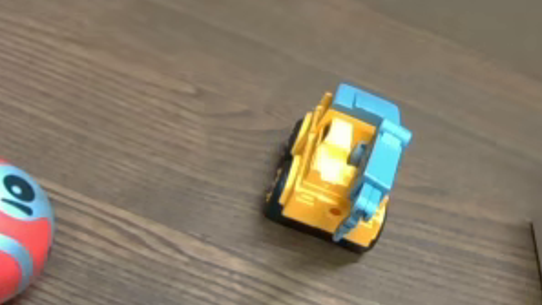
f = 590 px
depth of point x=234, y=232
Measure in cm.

About 31.7 centimetres.

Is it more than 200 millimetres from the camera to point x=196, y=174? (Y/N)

Y.

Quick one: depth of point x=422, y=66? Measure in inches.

About 21.0 inches.

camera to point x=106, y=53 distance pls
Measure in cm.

About 39.8 centimetres.

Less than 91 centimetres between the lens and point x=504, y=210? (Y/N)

Y.

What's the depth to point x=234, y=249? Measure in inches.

About 12.1 inches.

